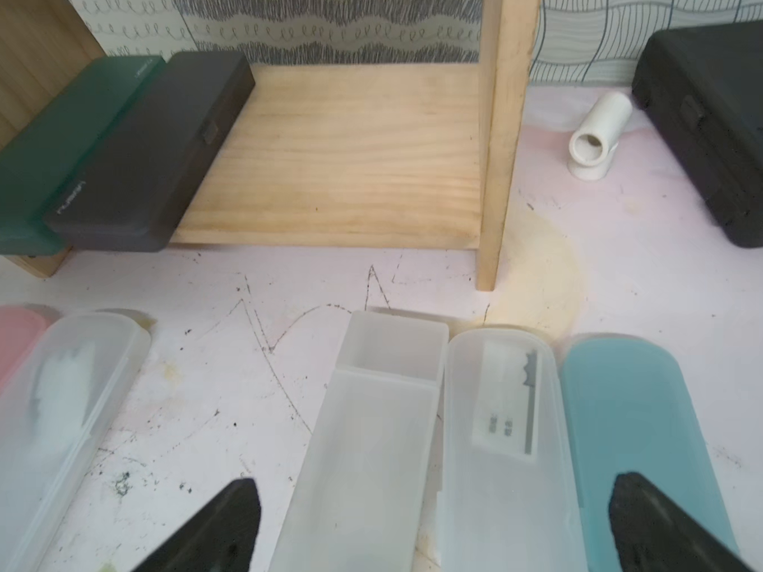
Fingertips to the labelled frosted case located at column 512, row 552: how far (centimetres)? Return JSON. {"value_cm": 13.6}
